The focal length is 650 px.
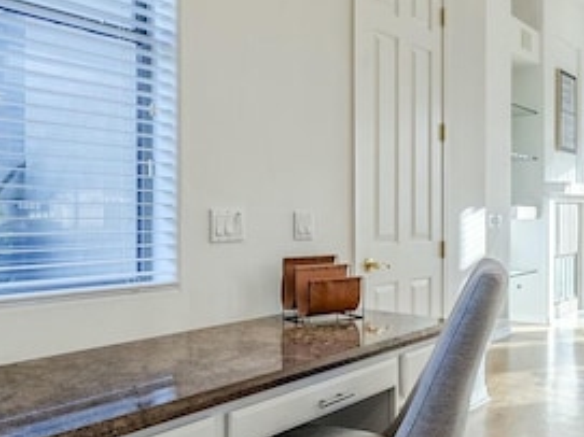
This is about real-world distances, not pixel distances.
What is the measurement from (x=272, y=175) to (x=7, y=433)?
1.36 metres

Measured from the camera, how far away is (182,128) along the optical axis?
1.97 m

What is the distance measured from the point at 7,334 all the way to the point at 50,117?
1.86ft

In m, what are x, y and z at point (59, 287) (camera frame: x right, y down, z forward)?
(-0.63, 0.18, 1.74)

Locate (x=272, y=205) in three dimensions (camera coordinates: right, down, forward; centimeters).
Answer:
(-7, -5, 230)

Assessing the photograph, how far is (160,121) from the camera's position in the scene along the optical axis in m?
1.95

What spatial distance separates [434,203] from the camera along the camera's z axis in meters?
3.23

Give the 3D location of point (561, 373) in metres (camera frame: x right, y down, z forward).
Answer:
(1.83, 1.06, 4.54)

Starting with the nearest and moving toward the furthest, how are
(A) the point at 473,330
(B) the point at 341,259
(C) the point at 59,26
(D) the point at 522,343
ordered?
(A) the point at 473,330 → (C) the point at 59,26 → (B) the point at 341,259 → (D) the point at 522,343

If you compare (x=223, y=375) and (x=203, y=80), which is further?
(x=203, y=80)

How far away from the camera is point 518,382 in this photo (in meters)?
4.30

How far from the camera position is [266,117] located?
2.27 metres

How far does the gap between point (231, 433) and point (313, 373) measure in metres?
0.28

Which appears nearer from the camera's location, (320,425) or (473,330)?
(473,330)

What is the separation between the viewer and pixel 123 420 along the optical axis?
3.97 ft

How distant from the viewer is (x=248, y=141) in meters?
2.20

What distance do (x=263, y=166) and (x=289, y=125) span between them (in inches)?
8.2

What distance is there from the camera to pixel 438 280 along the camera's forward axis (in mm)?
3283

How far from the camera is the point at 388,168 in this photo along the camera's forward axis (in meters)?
2.90

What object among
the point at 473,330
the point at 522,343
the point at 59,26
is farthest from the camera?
the point at 522,343

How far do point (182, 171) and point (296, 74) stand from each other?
666 millimetres

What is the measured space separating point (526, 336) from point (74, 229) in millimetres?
4817
